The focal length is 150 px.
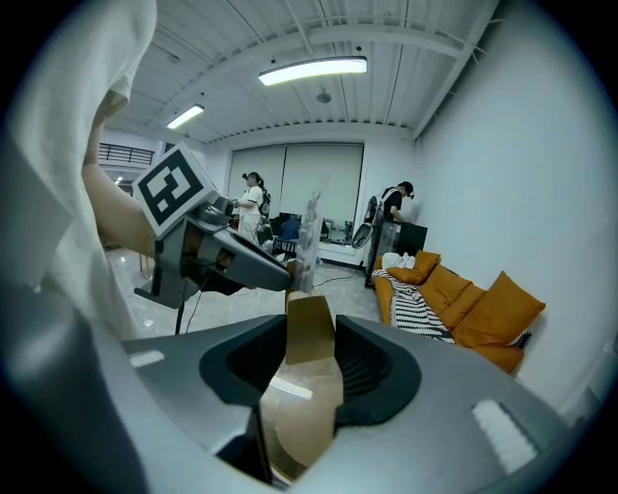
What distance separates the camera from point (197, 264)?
4.78 inches

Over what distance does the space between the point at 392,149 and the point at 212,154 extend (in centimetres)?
457.2

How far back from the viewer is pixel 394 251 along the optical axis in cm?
184.4

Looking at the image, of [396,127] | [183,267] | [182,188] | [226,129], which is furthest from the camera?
[226,129]

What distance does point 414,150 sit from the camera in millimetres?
2026

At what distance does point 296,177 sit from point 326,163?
0.701 metres

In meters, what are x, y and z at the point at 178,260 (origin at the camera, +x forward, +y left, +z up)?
(0.103, 0.118, -0.014)

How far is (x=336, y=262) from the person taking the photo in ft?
9.356

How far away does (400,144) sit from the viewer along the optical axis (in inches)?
82.36

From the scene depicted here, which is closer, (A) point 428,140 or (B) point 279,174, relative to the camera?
(A) point 428,140

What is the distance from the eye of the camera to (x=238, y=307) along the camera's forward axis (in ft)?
4.142

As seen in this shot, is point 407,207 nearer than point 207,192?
No

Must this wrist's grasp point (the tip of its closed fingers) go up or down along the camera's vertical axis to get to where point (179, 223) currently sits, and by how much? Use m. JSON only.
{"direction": "up", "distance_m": 0.071}

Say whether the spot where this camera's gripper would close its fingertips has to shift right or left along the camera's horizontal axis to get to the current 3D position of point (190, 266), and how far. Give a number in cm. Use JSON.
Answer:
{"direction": "left", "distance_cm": 11.3}

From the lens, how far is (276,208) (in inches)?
127.92

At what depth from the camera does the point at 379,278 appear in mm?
1570

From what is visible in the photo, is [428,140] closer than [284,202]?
Yes

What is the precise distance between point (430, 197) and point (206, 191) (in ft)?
7.810

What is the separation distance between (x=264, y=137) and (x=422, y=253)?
149.44 inches

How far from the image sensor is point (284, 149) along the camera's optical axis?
2967mm

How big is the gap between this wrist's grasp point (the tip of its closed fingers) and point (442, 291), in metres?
1.325

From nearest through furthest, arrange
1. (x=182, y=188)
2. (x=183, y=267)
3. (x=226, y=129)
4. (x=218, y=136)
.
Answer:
(x=182, y=188) → (x=183, y=267) → (x=226, y=129) → (x=218, y=136)

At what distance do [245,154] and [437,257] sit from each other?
14.545ft

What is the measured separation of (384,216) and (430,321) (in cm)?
148.2

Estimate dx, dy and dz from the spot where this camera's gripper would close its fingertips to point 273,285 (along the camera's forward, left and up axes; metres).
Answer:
(0.039, 0.031, 0.011)

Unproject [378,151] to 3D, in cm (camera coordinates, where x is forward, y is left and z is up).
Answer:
(226.6, -122.7, 169.0)

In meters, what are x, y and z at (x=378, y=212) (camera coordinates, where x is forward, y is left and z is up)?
(1.930, -0.950, 0.447)
